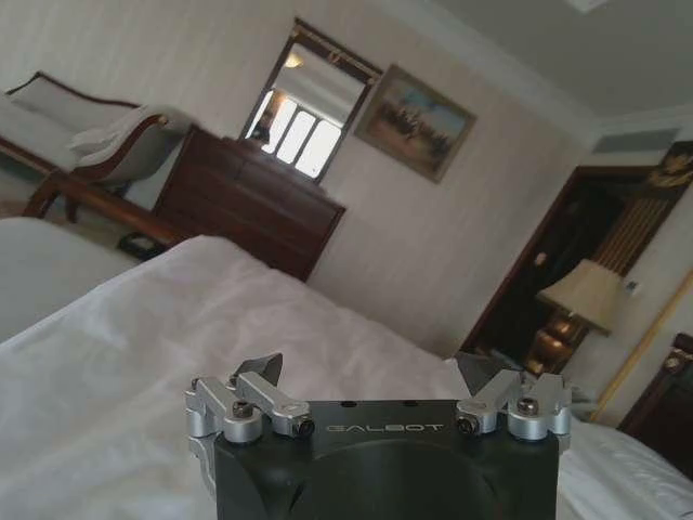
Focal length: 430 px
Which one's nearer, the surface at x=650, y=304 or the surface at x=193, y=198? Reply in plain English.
Should be the surface at x=650, y=304.
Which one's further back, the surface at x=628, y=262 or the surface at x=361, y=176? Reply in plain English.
The surface at x=361, y=176 is more distant.
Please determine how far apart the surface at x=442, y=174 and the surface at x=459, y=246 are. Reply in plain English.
0.63 meters
